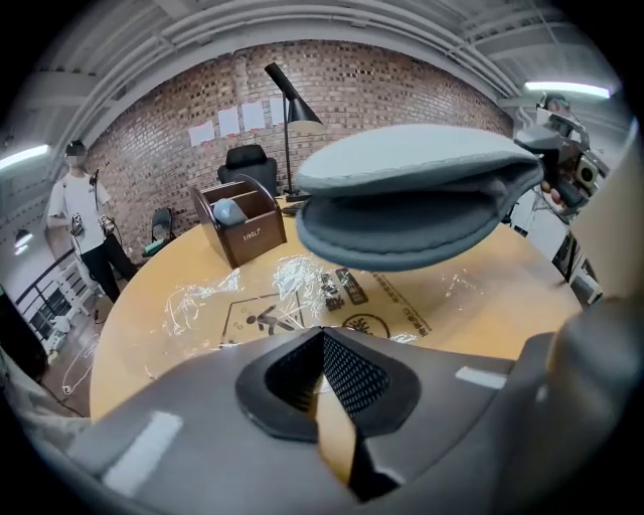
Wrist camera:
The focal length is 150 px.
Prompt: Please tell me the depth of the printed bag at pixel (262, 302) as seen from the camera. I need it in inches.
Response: 5.7 inches.

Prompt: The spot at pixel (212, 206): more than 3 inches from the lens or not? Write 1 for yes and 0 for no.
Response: 1

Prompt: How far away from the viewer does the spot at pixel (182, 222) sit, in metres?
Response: 1.536 metres.

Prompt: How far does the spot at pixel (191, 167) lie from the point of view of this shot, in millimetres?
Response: 1245 millimetres.

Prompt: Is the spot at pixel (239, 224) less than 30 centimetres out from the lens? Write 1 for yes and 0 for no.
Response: 1

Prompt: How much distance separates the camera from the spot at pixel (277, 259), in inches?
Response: 8.4 inches.

